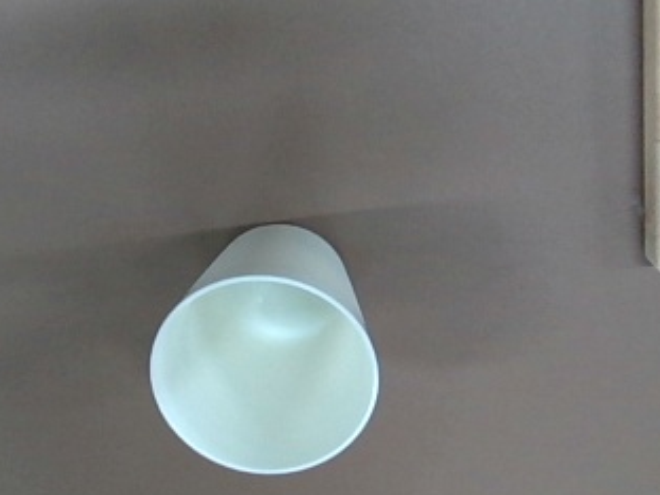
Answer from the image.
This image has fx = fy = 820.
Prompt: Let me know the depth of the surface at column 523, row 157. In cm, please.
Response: The surface at column 523, row 157 is at a depth of 33 cm.

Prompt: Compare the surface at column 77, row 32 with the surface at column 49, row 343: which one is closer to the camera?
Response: In the depth comparison of the surface at column 77, row 32 and the surface at column 49, row 343, the closer one is the surface at column 77, row 32.

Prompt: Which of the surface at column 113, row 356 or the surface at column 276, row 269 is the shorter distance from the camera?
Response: In the comparison between the surface at column 113, row 356 and the surface at column 276, row 269, the closer to the camera is the surface at column 276, row 269.

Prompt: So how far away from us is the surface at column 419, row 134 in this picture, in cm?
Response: Looking through the camera, the surface at column 419, row 134 is about 33 cm away.

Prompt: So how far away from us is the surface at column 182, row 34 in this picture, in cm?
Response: Relative to the camera, the surface at column 182, row 34 sits at a depth of 31 cm.

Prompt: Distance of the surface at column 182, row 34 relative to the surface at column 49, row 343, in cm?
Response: A straight line from the surface at column 49, row 343 to the surface at column 182, row 34 would be 15 cm long.

